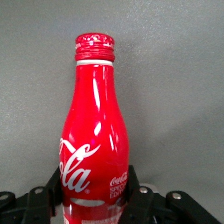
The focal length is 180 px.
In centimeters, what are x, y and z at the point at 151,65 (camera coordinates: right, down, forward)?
(3.3, -4.0, 15.5)

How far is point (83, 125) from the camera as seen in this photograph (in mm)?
110

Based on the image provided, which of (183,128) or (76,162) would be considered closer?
(76,162)

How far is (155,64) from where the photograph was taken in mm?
155

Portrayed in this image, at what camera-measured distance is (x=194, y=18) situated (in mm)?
152

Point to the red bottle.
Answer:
(93,140)

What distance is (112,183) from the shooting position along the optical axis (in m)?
0.113

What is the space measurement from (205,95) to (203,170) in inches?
2.63

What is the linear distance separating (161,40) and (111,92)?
0.072 m

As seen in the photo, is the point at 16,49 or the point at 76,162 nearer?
the point at 76,162

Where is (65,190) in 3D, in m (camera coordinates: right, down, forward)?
(-0.030, 0.051, 0.115)

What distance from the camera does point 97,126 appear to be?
0.361ft

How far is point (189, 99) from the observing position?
0.158 metres

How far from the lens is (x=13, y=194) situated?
10.2cm

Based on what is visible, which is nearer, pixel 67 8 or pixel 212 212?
pixel 67 8

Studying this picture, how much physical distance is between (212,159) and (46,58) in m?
0.172

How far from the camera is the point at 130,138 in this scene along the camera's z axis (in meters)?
0.160

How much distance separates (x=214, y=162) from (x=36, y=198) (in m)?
0.150
